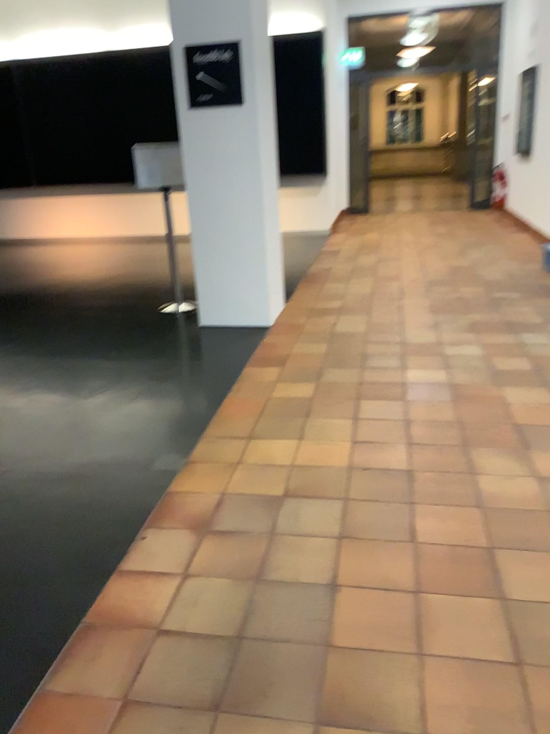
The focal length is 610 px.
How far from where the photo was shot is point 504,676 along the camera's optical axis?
1.54 m

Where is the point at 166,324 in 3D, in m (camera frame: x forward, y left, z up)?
(4.78, 0.84, 0.27)

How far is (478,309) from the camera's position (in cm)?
459

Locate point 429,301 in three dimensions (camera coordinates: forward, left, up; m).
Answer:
(4.86, -1.24, 0.46)

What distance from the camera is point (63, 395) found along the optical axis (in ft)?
11.5

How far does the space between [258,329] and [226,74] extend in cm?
178

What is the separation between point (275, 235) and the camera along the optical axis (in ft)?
15.2

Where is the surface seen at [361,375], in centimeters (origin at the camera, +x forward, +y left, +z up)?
(352, -50, -10)

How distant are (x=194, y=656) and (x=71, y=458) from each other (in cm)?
137

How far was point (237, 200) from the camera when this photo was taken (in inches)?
176

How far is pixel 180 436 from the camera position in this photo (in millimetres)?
2947

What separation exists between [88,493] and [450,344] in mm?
2453

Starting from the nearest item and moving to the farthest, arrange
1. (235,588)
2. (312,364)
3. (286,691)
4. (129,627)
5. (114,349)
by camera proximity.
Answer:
(286,691) → (129,627) → (235,588) → (312,364) → (114,349)

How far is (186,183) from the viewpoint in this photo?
14.7ft

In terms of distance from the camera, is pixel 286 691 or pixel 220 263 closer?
pixel 286 691

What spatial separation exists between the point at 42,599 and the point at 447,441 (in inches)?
68.6

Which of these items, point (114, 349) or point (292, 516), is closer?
point (292, 516)

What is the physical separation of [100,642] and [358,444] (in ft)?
4.62

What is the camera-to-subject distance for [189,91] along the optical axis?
14.0 ft

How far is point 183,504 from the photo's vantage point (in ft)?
7.81

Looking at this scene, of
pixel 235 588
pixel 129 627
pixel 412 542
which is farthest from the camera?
pixel 412 542

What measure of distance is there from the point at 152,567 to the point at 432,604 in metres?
0.90

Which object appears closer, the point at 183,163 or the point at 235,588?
the point at 235,588
